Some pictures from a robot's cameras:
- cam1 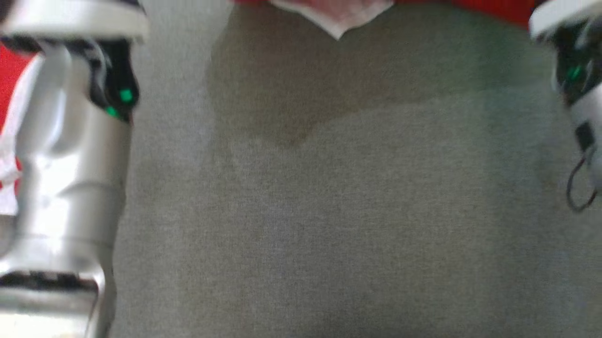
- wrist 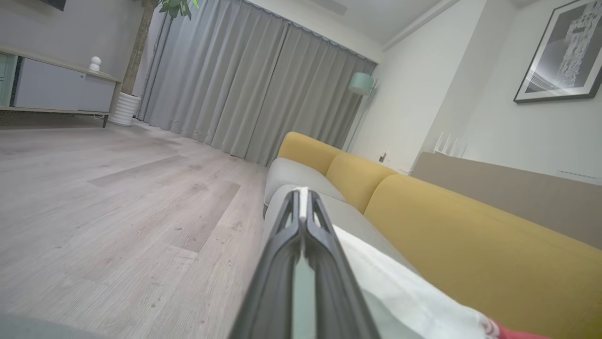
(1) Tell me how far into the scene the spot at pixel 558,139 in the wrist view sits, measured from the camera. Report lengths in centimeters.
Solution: 111 cm
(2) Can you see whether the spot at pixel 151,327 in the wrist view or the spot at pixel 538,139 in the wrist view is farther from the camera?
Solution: the spot at pixel 538,139 in the wrist view
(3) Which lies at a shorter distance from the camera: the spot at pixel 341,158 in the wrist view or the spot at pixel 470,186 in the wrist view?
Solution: the spot at pixel 470,186 in the wrist view
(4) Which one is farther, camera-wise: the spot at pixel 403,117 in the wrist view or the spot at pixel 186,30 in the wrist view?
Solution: the spot at pixel 186,30 in the wrist view
